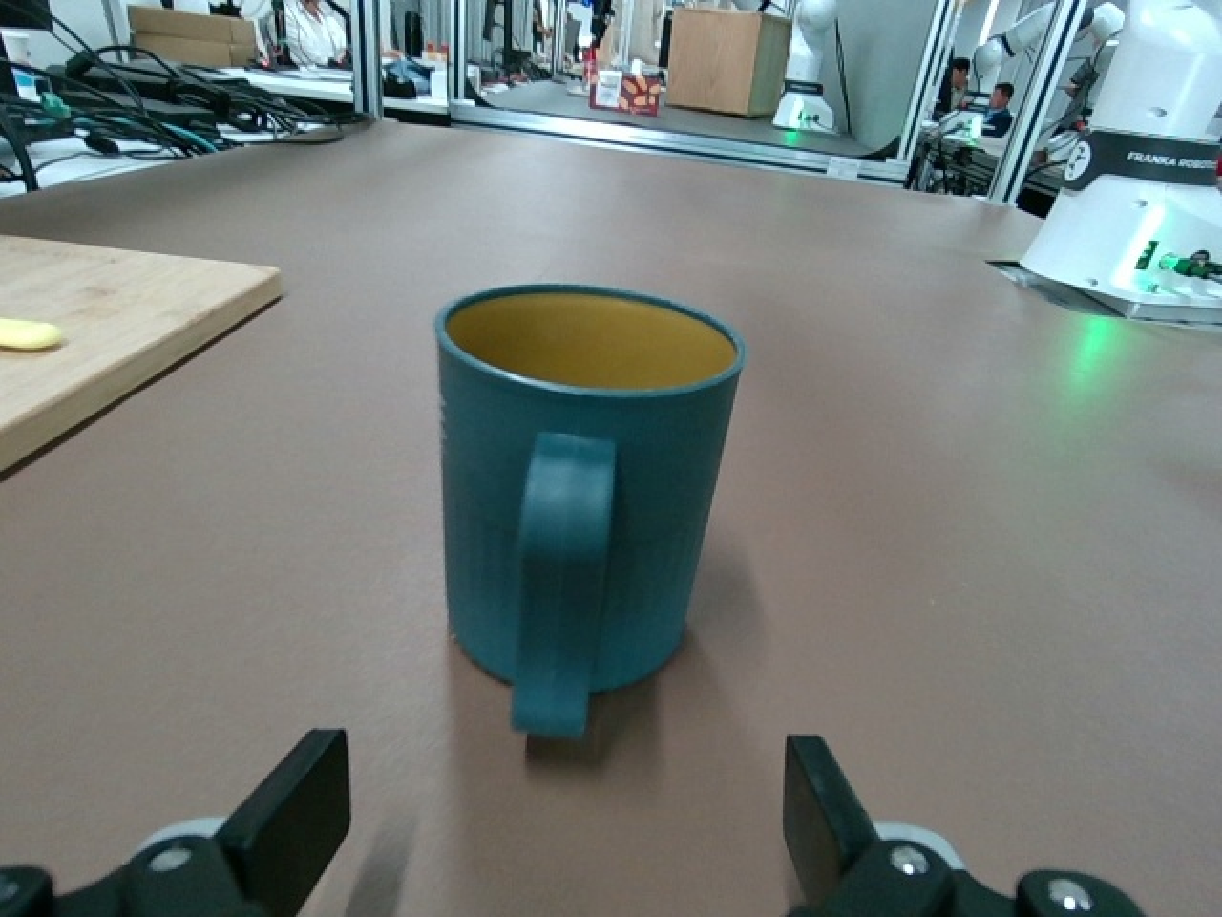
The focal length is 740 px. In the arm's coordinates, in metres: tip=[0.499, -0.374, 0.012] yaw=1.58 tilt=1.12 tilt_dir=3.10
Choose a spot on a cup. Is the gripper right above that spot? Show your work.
Cup: pixel (587, 509)
Where the gripper would land: (564, 813)
Offset right in the image ≈ 0.000 m
Offset up in the image ≈ 0.017 m
Image right, in the arm's axes = (cos(yaw), sin(yaw)) = (cos(1.58), sin(1.58)) = (-0.009, 1.000)
Image up, in the arm's axes = (-sin(yaw), cos(yaw)) = (-1.000, -0.009)
Move = offset right * image right + offset up * image up = 0.000 * (-0.009, 1.000) + 0.017 * (-1.000, -0.009) = (-0.017, 0.000) m
New position = tip + move = (0.499, -0.374) + (-0.017, 0.000) = (0.482, -0.374) m
Length of the move = sqrt((-0.017)^2 + 0.000^2) = 0.017 m
Lined up (within 0.02 m)? 0.017 < 0.02, so yes
